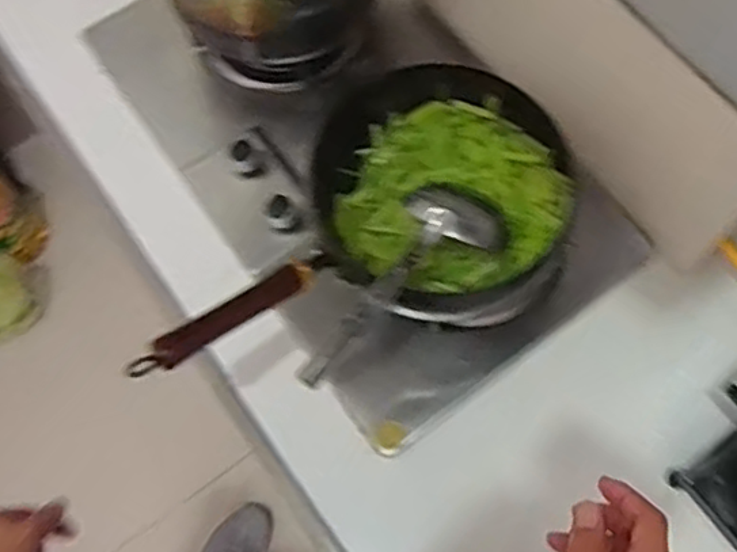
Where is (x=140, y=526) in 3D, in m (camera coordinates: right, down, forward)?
(-0.423, 0.472, 1.514)

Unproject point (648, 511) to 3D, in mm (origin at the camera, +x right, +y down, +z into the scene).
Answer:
(184, 155, 503)

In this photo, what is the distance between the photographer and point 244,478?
4.993 ft

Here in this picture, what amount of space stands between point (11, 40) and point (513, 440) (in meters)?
0.81

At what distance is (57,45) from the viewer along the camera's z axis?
1.05 meters

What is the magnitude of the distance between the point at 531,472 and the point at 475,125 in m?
0.39

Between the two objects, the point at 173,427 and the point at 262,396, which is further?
the point at 173,427

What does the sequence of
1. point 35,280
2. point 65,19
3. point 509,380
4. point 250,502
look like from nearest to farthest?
1. point 509,380
2. point 65,19
3. point 250,502
4. point 35,280

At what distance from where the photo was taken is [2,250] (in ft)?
5.28

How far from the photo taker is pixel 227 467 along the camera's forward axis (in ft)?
5.03

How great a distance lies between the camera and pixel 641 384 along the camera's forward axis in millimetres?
851

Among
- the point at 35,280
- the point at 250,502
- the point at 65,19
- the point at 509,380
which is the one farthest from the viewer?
the point at 35,280

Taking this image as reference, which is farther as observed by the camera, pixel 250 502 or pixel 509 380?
pixel 250 502

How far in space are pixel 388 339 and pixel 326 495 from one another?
0.19 metres

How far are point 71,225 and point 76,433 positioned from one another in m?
0.48

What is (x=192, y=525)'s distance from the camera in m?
1.51

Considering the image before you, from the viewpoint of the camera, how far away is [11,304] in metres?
1.63

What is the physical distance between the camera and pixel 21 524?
0.72 m

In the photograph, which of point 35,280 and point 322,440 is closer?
point 322,440

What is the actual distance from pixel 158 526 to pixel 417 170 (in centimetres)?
99.3

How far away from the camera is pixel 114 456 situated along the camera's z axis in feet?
5.09

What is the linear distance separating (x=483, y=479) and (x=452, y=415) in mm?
76

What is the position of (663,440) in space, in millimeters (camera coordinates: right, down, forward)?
(324, 180, 837)
